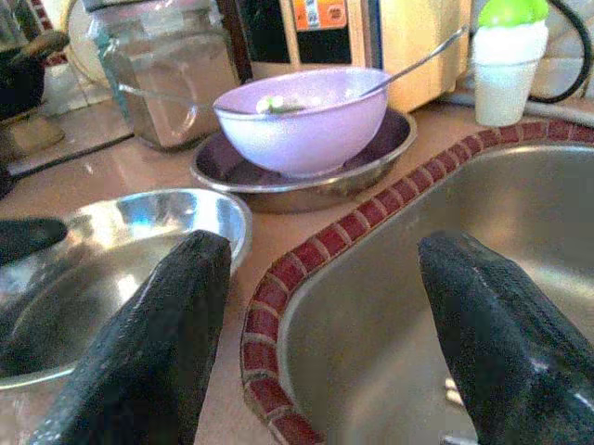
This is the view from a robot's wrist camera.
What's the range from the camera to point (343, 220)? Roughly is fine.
25 cm.
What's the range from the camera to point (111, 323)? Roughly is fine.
6 cm.
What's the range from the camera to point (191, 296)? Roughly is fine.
7 cm.
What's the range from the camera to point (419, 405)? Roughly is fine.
29 cm.
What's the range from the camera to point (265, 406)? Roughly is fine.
15 cm.
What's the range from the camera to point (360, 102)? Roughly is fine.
25 cm.
